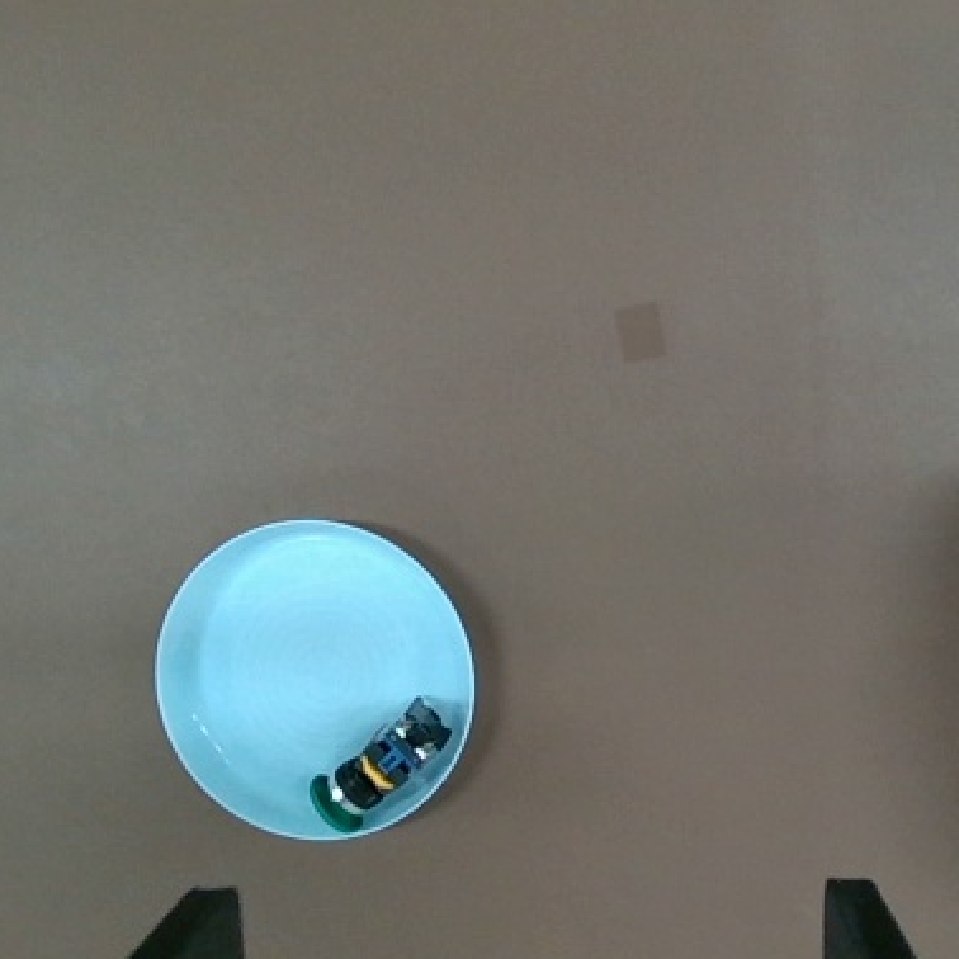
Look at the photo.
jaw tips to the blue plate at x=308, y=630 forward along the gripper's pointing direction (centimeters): 40.3
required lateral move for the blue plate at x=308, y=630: left
